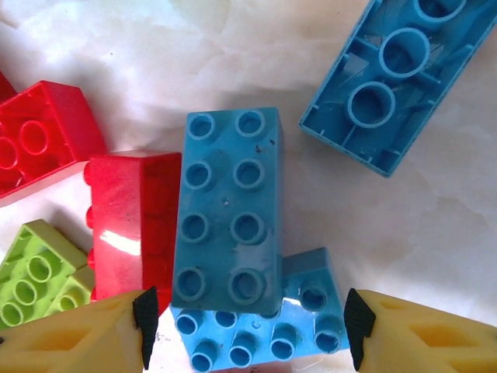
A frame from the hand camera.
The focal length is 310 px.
1. Moving the studs-up blue brick at pixel (227, 210) only sideways to close the gap with the red brick at pixel (136, 217), does it go left or right?
Left.
2. To blur out the red brick at pixel (136, 217) for privacy, which half of the image should I blur, right or left?
Left.
